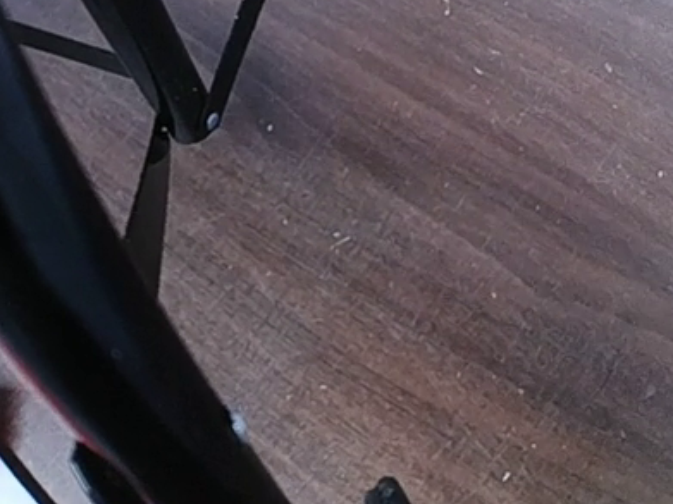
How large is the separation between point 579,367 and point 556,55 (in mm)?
120

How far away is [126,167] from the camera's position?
216mm

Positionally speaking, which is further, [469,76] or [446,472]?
[469,76]

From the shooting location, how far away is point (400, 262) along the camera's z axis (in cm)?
19.7

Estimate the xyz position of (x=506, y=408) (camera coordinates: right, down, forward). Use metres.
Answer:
(0.055, 0.051, 0.180)

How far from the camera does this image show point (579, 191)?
198 mm

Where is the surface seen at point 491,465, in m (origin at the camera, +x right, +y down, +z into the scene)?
(0.050, 0.069, 0.176)

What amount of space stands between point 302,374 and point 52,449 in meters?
0.10

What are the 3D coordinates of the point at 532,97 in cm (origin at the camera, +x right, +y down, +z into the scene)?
(7.6, -5.8, 20.9)

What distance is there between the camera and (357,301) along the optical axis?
0.19 m

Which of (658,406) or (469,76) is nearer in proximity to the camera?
(658,406)

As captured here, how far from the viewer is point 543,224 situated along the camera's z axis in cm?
19.6

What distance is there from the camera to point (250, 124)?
0.710 feet

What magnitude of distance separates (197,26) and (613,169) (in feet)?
0.59

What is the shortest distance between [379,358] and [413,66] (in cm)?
11.1

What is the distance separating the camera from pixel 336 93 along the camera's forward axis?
217mm

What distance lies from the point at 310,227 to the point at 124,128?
8.8 centimetres

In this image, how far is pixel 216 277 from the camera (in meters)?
0.20

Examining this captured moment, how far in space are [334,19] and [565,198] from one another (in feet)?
0.38

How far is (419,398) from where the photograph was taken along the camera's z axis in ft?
0.60
